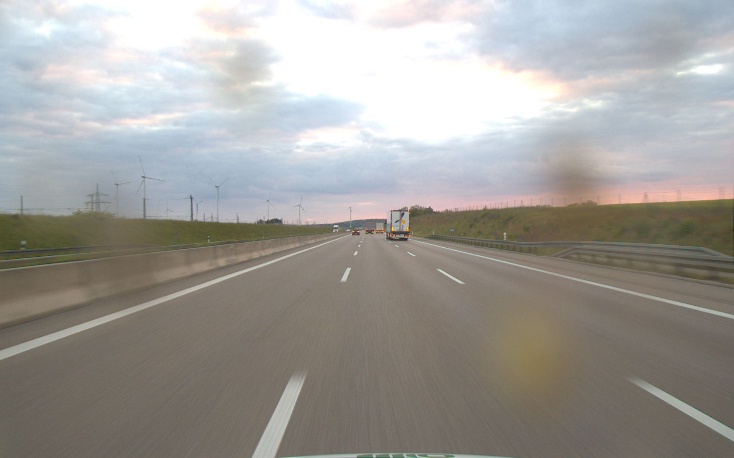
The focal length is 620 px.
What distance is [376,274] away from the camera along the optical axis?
2062cm

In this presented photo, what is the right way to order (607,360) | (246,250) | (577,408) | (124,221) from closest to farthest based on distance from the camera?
(577,408), (607,360), (246,250), (124,221)

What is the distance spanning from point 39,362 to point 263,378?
105 inches

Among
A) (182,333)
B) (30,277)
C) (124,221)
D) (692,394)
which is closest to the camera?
(692,394)

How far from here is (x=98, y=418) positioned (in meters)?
4.97

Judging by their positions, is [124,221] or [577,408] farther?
[124,221]

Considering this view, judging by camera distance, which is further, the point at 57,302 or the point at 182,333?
the point at 57,302

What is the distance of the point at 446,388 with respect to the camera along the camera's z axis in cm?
594

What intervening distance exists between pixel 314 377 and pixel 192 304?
684 centimetres

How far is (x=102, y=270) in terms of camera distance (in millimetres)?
13132

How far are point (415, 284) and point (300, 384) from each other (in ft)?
36.8

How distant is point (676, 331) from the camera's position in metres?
9.41

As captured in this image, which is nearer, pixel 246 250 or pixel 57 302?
pixel 57 302

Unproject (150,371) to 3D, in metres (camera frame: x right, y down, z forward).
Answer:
(-2.37, 1.49, 6.58)

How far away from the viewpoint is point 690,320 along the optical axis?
35.0 feet

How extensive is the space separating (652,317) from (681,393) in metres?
5.50

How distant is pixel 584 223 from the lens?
43150 mm

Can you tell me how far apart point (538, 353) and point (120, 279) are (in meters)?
10.0

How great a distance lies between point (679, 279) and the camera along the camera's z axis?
18835 mm

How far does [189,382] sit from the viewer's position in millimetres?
6146

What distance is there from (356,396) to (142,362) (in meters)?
2.87

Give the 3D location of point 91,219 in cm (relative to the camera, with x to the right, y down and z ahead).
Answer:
(-3179, -63, 6967)

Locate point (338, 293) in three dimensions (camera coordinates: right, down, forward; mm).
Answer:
(-815, 1543, 14691)
